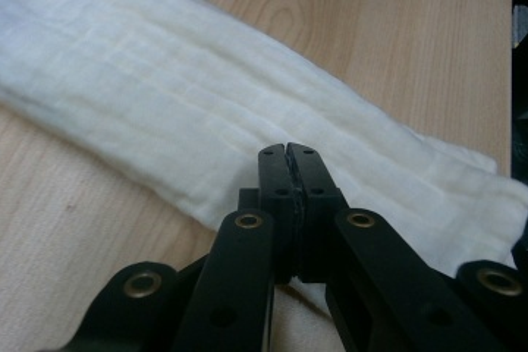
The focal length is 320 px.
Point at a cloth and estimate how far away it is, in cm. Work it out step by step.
Position in the image: (167, 88)
Opposite edges: (185, 210), (277, 43)
Span in pixels = √((277 - 185)² + (210 - 43)²) = 191 px
Physical span ≈ 6.6 cm
Distance = focal length · physical span / span in pixels = 320 · 6.6 / 191 = 11.1 cm
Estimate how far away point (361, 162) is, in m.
0.106
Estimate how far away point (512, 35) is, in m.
0.166
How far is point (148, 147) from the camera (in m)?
0.095
